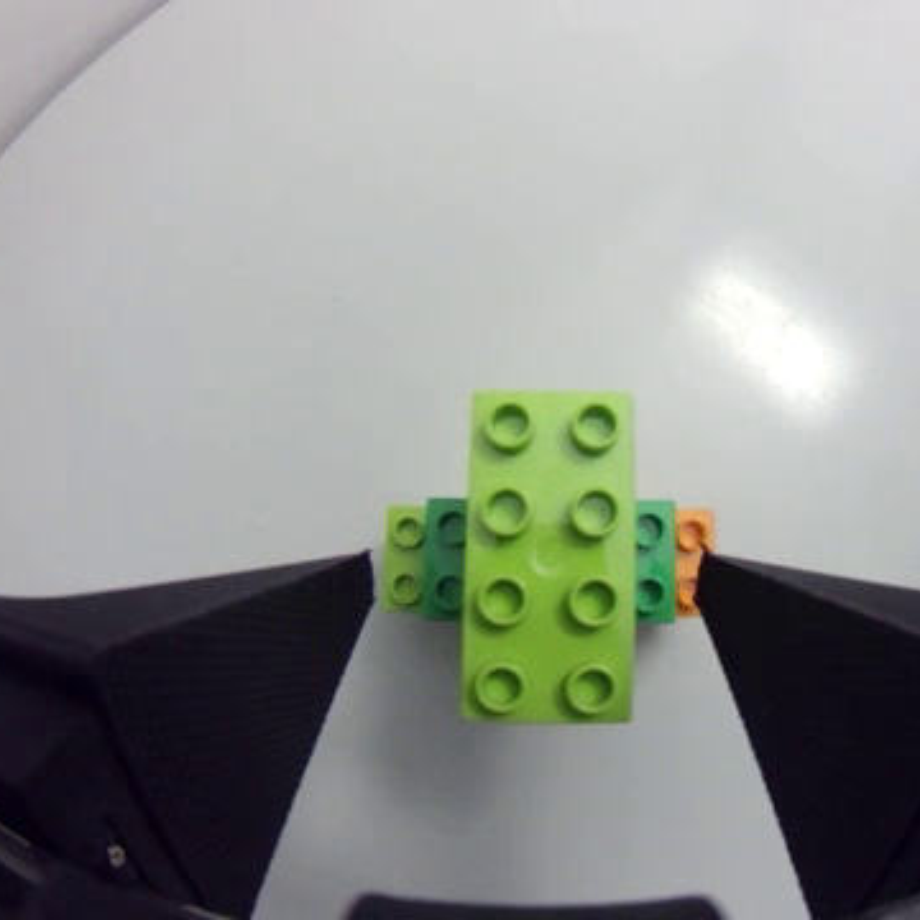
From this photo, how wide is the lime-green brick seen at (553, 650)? about 3.0cm
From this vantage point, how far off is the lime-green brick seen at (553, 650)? about 9.6cm
